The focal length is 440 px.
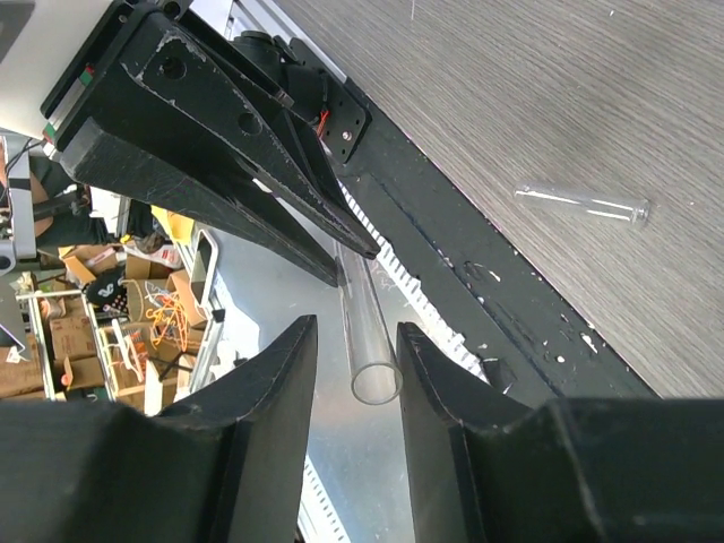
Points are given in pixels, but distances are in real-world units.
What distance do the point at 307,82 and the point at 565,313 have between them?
1.246 ft

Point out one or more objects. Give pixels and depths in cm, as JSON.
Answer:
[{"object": "loose tube", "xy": [583, 204], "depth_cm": 33.3}]

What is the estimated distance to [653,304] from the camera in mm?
303

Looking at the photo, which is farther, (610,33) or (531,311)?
(531,311)

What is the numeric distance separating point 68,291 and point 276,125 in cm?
453.0

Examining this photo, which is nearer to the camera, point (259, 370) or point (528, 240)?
point (259, 370)

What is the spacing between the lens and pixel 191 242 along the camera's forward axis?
95.0 cm

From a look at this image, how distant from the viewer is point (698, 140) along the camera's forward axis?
10.88 inches

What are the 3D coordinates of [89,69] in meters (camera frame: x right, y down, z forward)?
(-0.094, -0.069, 0.150)

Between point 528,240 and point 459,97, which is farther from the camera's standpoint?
point 459,97

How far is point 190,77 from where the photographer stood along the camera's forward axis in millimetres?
151

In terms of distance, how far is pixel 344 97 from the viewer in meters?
0.520

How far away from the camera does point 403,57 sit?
45.6cm

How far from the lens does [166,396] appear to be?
2.782 m

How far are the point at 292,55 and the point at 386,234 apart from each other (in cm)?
27.8

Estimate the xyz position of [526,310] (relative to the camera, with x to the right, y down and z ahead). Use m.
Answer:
(0.139, 0.034, 0.377)

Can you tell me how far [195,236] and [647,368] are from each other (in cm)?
84.2

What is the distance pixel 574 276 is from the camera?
0.343 m
